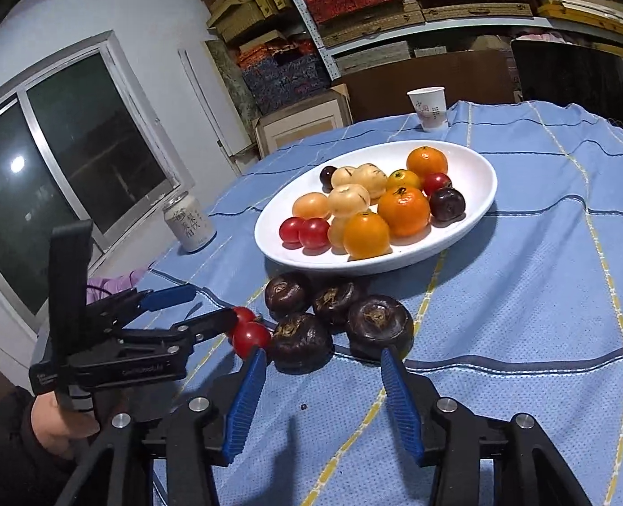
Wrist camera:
Find the distance between the surface at (373, 503) and the surface at (316, 60). Answer in mm. Answer in JSON.
Answer:
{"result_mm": 1726}
Which is the more distant of the surface at (474, 389) and the surface at (272, 170)? Answer in JSON.
Answer:
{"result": "surface at (272, 170)"}
Relative to the surface at (373, 503), how far back does the surface at (539, 141) sit? Answer in mm. Answer in JSON.
Answer:
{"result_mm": 209}
quick check: the surface at (307, 374) or the surface at (316, 60) closer to cam? Answer in JSON.
Answer:
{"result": "surface at (307, 374)"}
The surface at (279, 185) is how far from the camera? Answer in mm. Answer in JSON.
Answer:
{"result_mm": 511}
